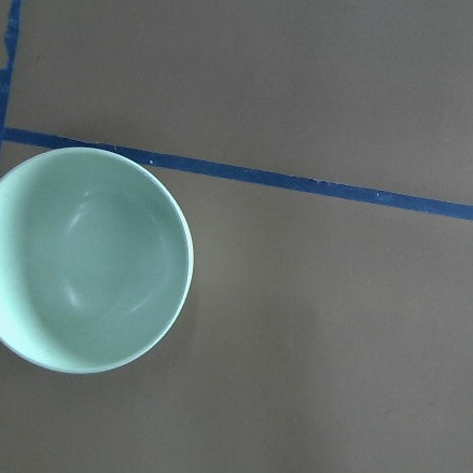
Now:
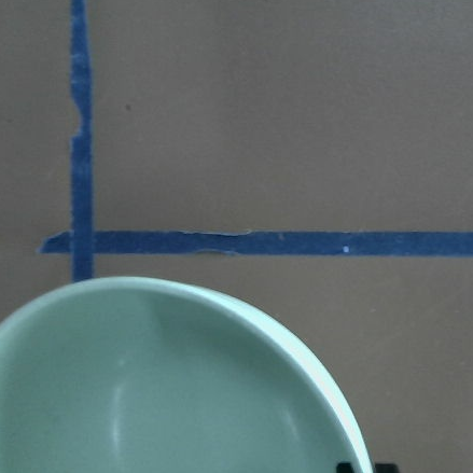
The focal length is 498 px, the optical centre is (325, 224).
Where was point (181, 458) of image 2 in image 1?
[31, 257]
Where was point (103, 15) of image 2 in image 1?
out of view
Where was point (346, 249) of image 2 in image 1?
[151, 162]
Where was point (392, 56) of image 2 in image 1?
[195, 57]
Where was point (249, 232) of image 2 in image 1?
[97, 142]
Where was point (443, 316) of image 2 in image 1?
[199, 208]
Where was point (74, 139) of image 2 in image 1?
[1, 70]
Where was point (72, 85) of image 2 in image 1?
[6, 38]
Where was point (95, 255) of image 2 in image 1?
[2, 141]
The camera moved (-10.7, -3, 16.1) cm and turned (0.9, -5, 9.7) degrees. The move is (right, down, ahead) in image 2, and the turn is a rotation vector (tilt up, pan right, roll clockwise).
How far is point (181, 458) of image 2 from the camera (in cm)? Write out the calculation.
Match in image 1: (31, 257)
Lens distortion: small
Without the rotation = (31, 257) rotated by (-0.9, 5, -9.7) degrees = (96, 307)
Shift in y = 307 - 458 = -151 px
Pixels from centre = 307 - 224 = 83 px
Depth = (focal length * move down - pixels from centre * move ahead) / shift = (498 * (-3) - 83 * 16.1) / (-151) = (-1494 - 1336.3) / (-151) = -2830.3 / (-151) = 18.7 cm
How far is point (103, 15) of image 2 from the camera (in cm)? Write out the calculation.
Match in image 1: out of view, so can't triangulate
Estimated depth ~ 21.4 cm
